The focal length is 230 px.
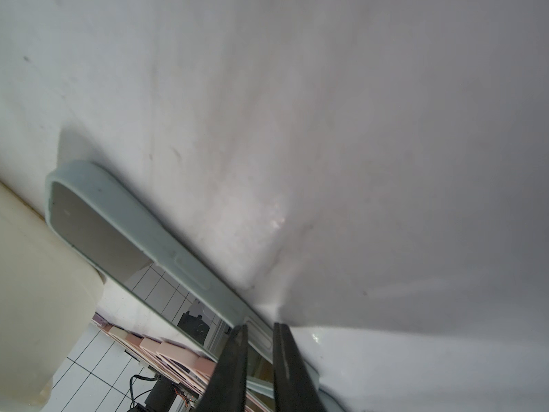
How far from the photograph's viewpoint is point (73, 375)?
2.189 ft

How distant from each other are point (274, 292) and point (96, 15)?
8.3cm

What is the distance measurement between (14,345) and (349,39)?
204mm

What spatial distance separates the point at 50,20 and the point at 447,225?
89 mm

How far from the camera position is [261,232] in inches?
2.56

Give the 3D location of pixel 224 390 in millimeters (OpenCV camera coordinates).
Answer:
(-14, 47, 62)

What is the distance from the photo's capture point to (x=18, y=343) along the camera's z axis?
123 millimetres

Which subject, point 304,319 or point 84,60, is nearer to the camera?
point 84,60

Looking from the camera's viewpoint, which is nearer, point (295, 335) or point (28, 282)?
point (295, 335)

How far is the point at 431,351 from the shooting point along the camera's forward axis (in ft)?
0.225

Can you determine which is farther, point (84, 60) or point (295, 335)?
point (295, 335)

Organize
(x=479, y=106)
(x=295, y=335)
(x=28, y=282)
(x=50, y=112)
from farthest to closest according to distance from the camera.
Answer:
1. (x=28, y=282)
2. (x=295, y=335)
3. (x=50, y=112)
4. (x=479, y=106)

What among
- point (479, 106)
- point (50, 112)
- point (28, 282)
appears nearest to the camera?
point (479, 106)

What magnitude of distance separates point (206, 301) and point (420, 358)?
7.2 centimetres

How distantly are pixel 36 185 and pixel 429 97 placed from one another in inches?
6.85

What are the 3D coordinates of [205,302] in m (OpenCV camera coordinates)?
(-0.026, 0.034, 0.085)

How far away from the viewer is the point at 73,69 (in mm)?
52

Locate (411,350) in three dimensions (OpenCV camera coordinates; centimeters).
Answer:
(4.1, 4.1, 7.2)

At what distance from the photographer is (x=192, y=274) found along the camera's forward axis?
8.3cm

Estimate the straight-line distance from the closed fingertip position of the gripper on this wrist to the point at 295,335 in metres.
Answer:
0.014

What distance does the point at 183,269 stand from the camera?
8.1 centimetres

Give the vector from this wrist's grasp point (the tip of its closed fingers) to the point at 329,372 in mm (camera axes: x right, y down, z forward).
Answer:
(30, 22, 14)

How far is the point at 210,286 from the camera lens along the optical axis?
3.40 inches

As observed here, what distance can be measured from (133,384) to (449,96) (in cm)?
106.6

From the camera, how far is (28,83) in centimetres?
6.2

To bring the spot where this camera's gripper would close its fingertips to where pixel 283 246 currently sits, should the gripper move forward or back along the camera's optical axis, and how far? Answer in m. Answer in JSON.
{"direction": "back", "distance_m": 0.029}

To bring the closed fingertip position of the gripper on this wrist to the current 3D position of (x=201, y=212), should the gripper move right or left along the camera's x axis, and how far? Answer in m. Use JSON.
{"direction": "left", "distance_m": 0.018}
